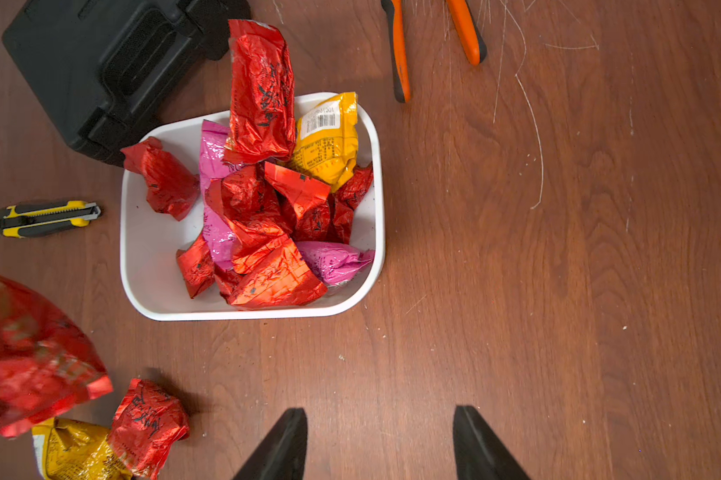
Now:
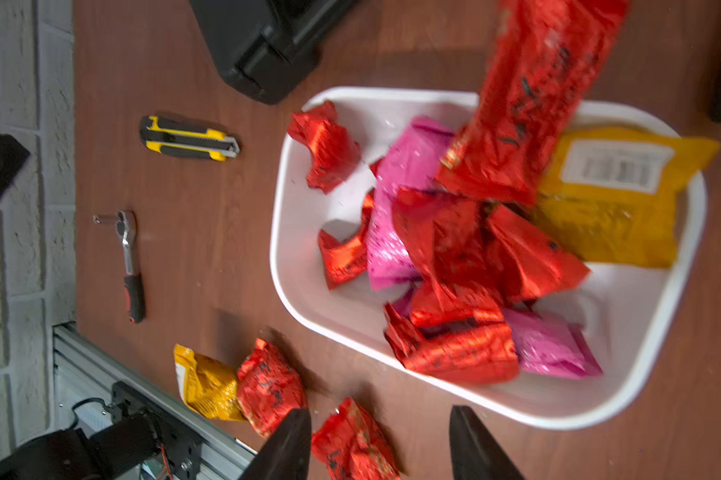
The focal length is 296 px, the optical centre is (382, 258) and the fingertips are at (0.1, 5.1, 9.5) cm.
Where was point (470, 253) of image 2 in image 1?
[268, 208]
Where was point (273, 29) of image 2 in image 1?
[109, 103]
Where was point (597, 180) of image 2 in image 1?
[312, 130]
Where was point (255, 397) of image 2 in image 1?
[129, 435]
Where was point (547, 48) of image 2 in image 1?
[264, 67]
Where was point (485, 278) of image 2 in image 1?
[277, 218]
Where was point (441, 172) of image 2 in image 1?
[227, 154]
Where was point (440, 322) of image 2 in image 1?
[253, 263]
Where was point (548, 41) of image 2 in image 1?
[263, 63]
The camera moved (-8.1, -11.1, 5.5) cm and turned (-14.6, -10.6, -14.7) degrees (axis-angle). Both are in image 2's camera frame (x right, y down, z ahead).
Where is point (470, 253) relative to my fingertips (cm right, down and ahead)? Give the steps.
Match in image 1: (268, 208)
Lens distortion: small
Without the rotation = (268, 208) rotated by (14.6, 10.6, 14.7) degrees = (346, 108)
Parallax in y = 108 - 253 = -145 px
Pixels from centre = 108 - 258 = -150 px
Depth = (focal length * move down - pixels from centre * move ahead) / parallax = (296 * (-11.1) - (-150) * 5.5) / (-145) = (-3285.6 - (-825)) / (-145) = -2460.6 / (-145) = 17.0 cm
Right of the camera = (x - centre x) * depth / focal length = (470 - 382) * 17.0 / 296 = 5.1 cm
Down from the camera = (y - centre y) * depth / focal length = (253 - 258) * 17.0 / 296 = -0.3 cm
Offset = (right, down, depth) - fingertips = (5.1, -0.3, 17.0) - (0.1, 5.1, 9.5) = (5.0, -5.4, 7.5) cm
Would the fingertips close on that exact spot? no
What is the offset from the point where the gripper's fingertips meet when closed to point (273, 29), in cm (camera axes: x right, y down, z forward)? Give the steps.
Match in image 1: (109, 103)
Lens distortion: small
Without the rotation = (109, 103) rotated by (14.6, 10.6, 14.7) degrees = (211, -44)
Parallax in y = -44 - 29 = -73 px
Pixels from centre = -44 - 258 = -302 px
Depth = (focal length * move down - pixels from centre * move ahead) / parallax = (296 * (-11.1) - (-302) * 5.5) / (-73) = (-3285.6 - (-1661)) / (-73) = -1624.6 / (-73) = 22.3 cm
Right of the camera ~ -8.2 cm
Down from the camera ~ -16.2 cm
Offset = (right, down, depth) - fingertips = (-8.2, -16.2, 22.3) - (0.1, 5.1, 9.5) = (-8.3, -21.3, 12.8) cm
Would the fingertips close on that exact spot? no
